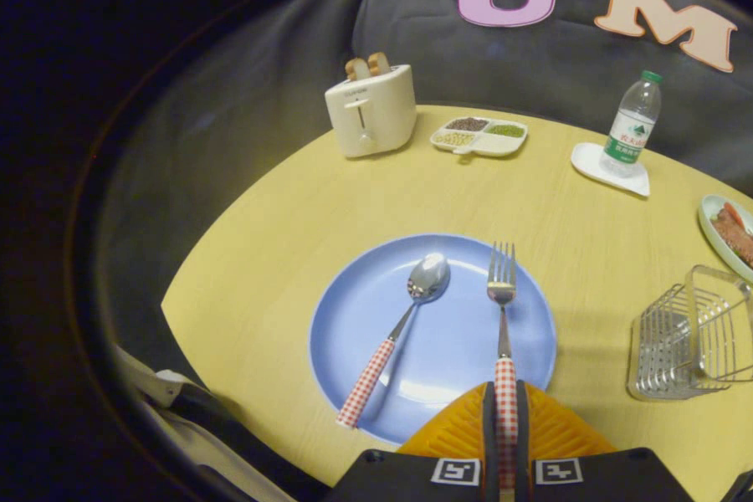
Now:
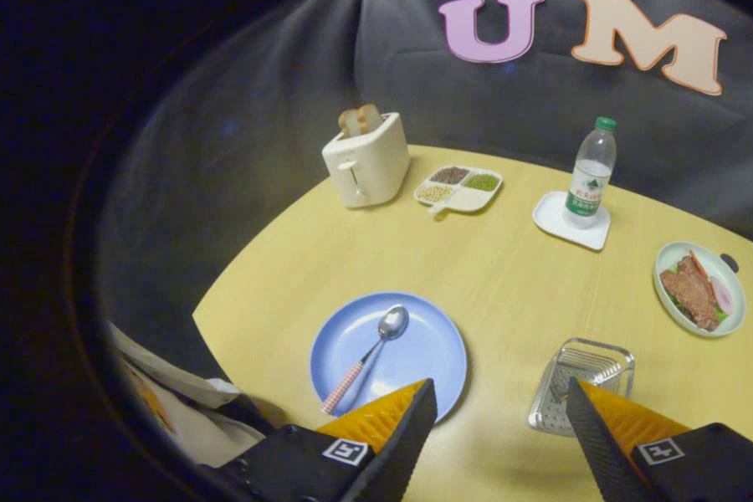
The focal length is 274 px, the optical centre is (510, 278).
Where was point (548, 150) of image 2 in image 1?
[566, 109]
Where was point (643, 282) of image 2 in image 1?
[694, 231]
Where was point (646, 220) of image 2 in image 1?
[675, 176]
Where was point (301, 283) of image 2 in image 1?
[290, 244]
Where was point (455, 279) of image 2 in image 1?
[500, 223]
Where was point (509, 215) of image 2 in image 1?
[544, 161]
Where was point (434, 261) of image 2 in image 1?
[469, 204]
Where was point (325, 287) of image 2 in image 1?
[324, 244]
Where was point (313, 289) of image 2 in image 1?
[306, 249]
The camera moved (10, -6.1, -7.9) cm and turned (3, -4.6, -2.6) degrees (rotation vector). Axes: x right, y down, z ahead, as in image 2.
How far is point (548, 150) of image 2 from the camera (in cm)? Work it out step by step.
In image 1: (566, 109)
Lens distortion: too large to triangulate
Estimated depth: about 63.3 cm
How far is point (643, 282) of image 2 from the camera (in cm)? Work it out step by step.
In image 1: (694, 231)
Lens distortion: too large to triangulate
Estimated depth: about 41.9 cm
